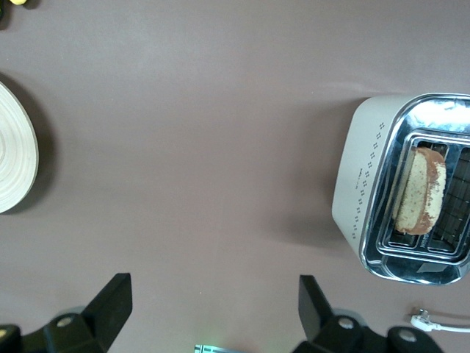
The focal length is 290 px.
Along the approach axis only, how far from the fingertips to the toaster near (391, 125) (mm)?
187
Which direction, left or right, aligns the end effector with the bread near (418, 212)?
right
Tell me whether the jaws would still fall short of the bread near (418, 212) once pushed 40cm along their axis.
No
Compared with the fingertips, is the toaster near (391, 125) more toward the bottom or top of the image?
Top
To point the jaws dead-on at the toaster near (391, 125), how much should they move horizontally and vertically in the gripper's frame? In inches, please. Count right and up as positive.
[7.8, 4.0]
